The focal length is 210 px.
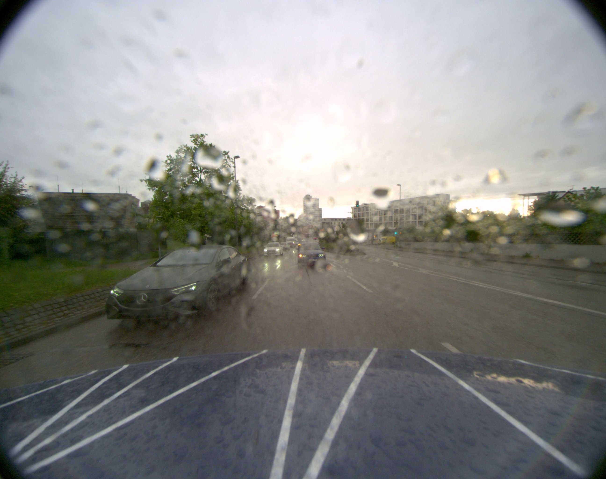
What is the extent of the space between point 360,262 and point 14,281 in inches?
593

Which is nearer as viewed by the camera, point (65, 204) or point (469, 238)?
point (469, 238)

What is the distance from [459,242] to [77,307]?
2587 cm

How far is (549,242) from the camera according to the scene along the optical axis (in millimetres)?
12895

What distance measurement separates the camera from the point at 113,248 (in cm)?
2440

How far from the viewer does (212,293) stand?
4.78m

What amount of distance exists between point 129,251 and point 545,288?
120 ft

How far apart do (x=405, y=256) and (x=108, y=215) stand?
2957 cm

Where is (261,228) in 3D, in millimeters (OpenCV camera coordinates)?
(-7331, -2278, 36225)

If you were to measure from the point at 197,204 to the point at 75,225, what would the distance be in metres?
11.3

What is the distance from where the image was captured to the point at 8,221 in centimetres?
1189

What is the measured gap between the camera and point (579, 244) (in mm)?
11480

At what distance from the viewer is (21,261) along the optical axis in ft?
49.3

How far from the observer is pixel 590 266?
428 inches

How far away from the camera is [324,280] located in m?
8.73

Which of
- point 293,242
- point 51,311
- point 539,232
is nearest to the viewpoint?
point 51,311

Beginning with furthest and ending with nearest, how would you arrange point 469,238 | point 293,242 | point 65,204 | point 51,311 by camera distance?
point 293,242 > point 65,204 > point 469,238 > point 51,311

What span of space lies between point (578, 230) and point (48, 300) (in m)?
23.5

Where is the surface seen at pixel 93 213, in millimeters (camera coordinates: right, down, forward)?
(-21381, -2871, 21562)

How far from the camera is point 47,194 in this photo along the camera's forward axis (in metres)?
20.7

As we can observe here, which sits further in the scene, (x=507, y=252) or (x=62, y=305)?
(x=507, y=252)

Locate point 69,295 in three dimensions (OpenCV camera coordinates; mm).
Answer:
(-5689, 1296, 5156)
